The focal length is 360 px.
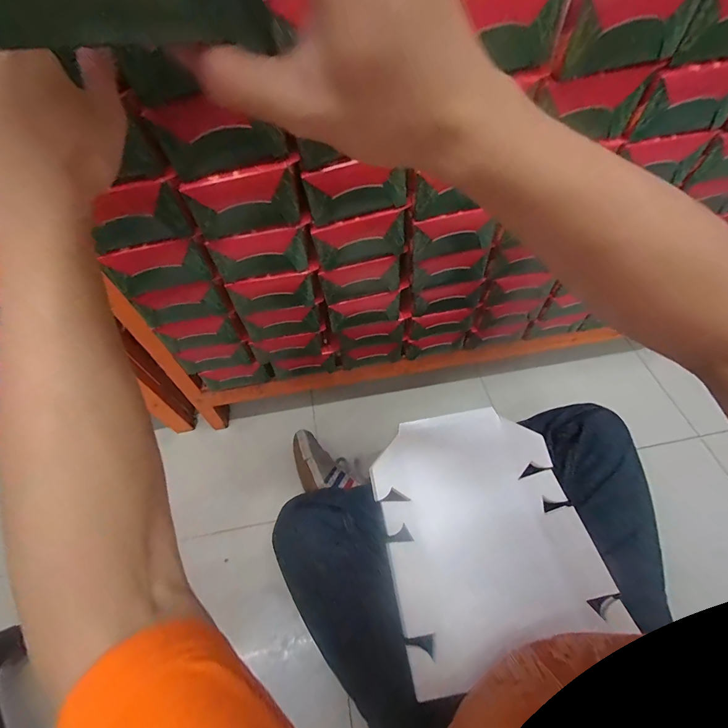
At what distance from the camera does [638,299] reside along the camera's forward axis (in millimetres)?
224

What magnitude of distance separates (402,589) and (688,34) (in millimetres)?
652

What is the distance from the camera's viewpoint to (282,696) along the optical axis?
1.728ft

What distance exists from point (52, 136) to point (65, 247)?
0.068 metres

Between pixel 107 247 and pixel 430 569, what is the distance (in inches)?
22.33

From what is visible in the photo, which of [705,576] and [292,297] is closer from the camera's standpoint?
[292,297]

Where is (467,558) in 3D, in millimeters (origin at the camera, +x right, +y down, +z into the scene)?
(151, 285, 525)

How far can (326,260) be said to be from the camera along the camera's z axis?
0.456 m

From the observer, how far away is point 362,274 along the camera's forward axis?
19.23 inches

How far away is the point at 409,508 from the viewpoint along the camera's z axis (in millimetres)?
553

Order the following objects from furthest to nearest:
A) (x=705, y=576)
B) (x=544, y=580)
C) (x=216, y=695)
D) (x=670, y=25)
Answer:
(x=705, y=576)
(x=544, y=580)
(x=670, y=25)
(x=216, y=695)

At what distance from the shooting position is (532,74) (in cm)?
32.9

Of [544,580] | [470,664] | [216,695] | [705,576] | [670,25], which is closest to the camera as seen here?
[216,695]

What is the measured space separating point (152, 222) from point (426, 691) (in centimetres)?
60.5

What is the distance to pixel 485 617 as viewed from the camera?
47.9 centimetres

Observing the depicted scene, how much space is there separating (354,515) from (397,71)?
1.671 ft

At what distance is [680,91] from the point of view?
1.169ft

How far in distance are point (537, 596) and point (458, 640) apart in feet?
0.410

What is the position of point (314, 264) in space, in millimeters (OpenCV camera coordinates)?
(-63, -126, 458)

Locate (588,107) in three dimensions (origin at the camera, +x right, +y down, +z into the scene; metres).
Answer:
(0.222, -0.253, 0.355)

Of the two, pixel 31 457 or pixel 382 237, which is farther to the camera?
pixel 382 237

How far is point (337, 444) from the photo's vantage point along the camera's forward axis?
0.797 m
